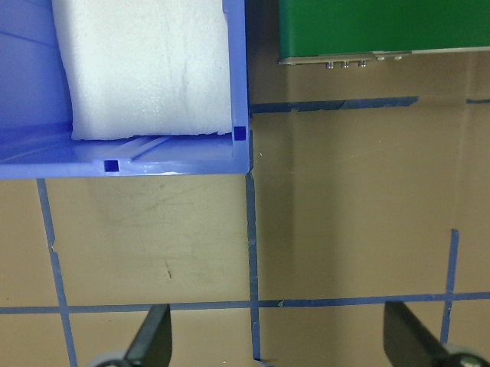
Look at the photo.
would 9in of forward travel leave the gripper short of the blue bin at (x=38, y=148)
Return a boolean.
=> False
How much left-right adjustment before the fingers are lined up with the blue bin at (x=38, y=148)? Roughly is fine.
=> Left: 8in
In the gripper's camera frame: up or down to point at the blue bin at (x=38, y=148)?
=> Up
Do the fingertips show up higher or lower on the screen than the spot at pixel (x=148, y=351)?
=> Higher
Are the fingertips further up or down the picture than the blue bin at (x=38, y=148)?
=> Down
